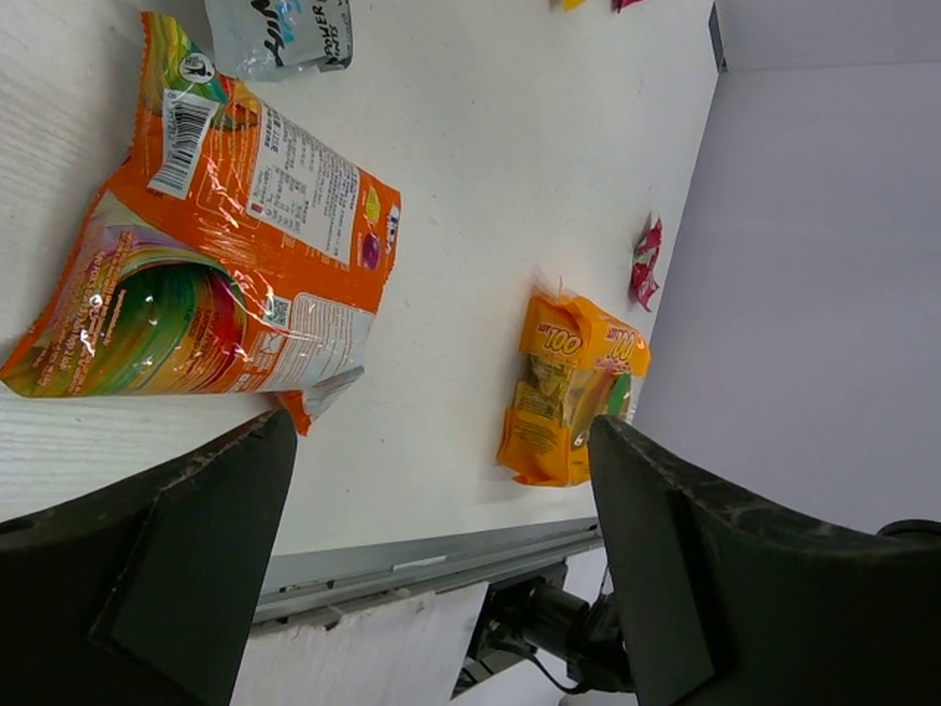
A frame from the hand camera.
If things can only be pushed leftward in the camera's view, which of the orange-white pouch near (582, 353) or the orange pouch near (233, 256) should be pushed to widen the gap between them?
The orange pouch.
In the camera image, the orange-white pouch near (582, 353) is present on which side of the orange pouch near (233, 256): right or left?
Right.
If the arm drove the camera straight at either of the orange-white pouch near (582, 353) or the orange pouch near (233, 256) at the same speed, which would leave less time to stop before impact?
The orange pouch.
